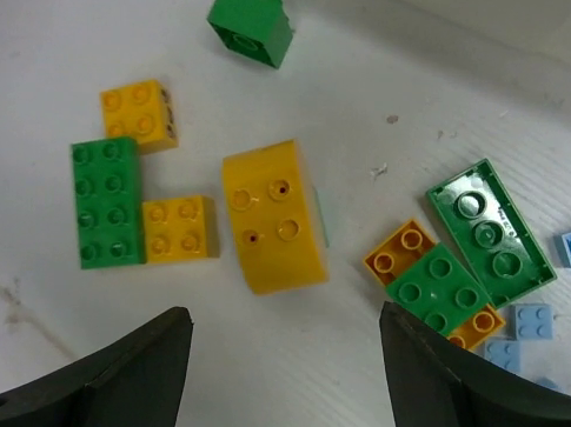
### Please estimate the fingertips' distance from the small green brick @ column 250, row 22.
5.6 in

